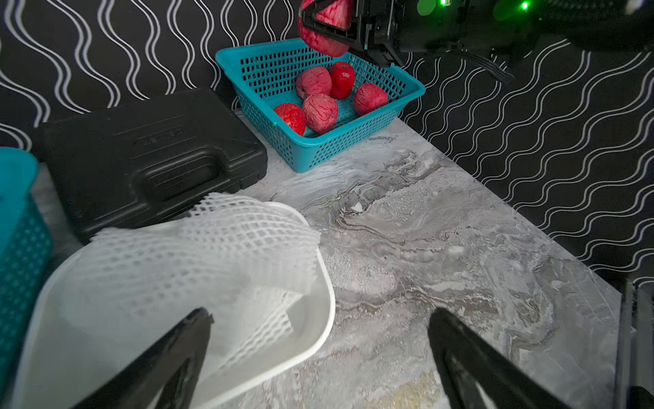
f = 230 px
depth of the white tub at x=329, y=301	235 mm
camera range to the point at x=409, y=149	525 mm
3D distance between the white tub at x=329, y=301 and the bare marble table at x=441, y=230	272 mm
